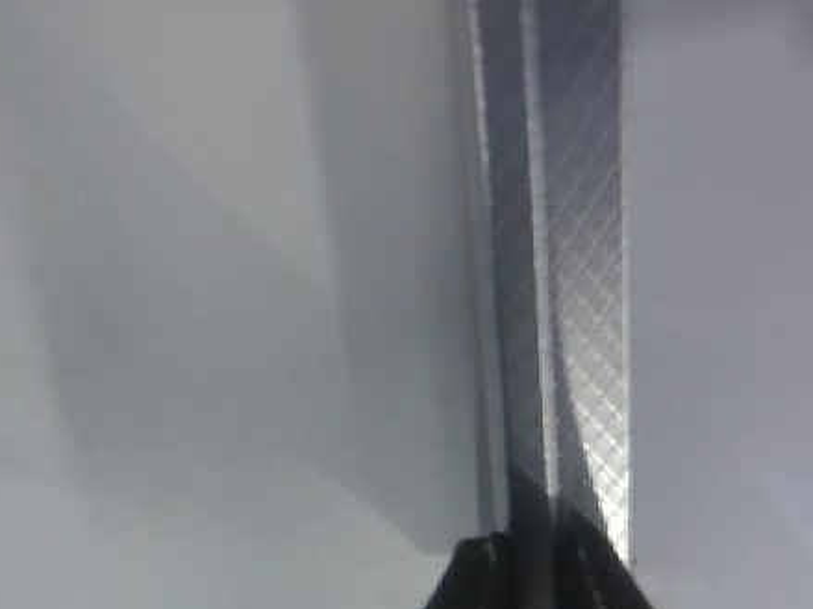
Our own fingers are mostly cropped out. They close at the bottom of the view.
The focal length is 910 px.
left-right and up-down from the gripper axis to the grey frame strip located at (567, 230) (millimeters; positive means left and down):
-4, -49
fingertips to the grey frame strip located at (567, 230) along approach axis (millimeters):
7
